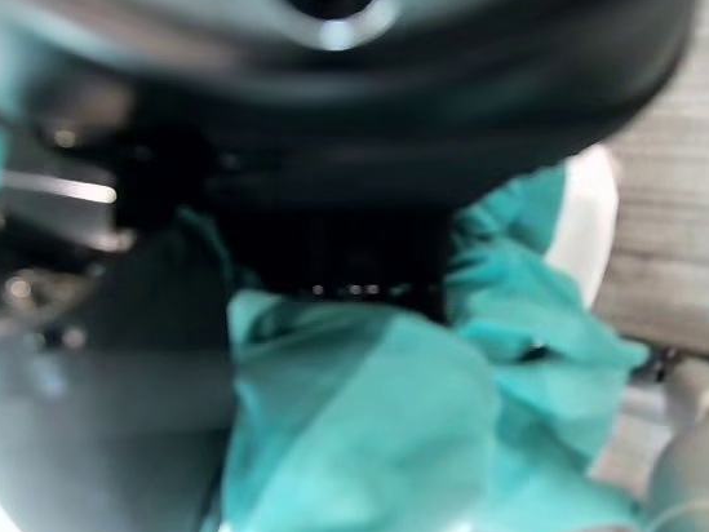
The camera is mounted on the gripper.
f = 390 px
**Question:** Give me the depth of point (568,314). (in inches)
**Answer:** about 5.4 in

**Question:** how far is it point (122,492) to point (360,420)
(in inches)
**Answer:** about 1.7 in

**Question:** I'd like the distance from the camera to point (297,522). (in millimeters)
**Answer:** about 75 mm

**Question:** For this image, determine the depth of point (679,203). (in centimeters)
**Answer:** about 57.5 cm

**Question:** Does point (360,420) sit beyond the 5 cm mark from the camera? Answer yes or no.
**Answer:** yes

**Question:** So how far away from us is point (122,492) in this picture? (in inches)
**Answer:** about 2.4 in

